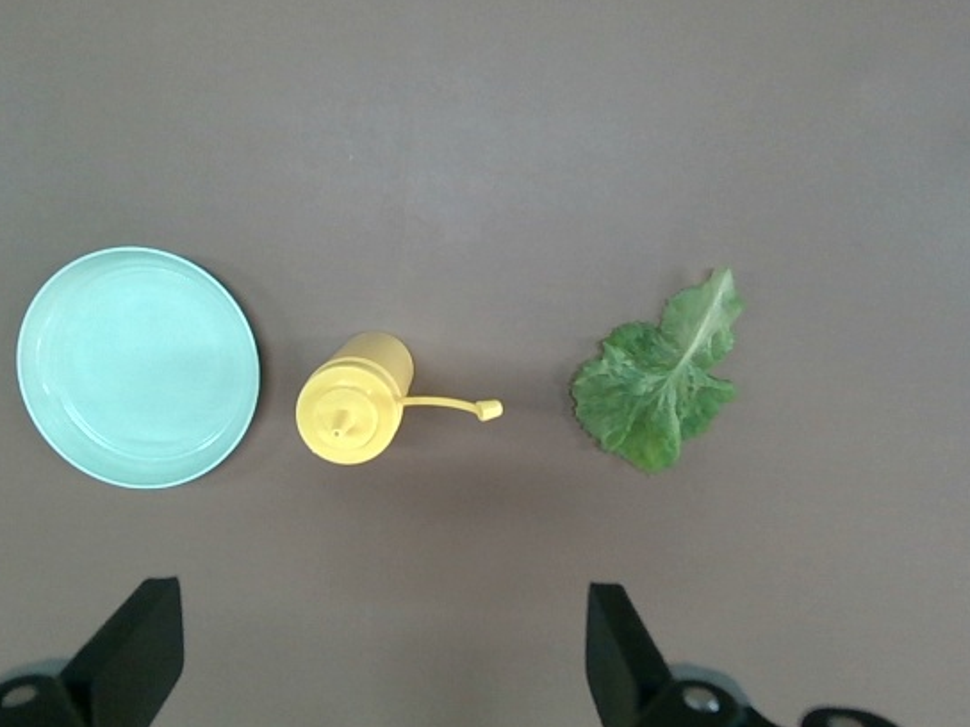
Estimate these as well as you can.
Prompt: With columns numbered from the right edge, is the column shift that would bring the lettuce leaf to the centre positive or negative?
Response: positive

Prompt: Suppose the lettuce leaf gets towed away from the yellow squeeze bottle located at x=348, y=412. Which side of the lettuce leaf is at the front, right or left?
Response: right

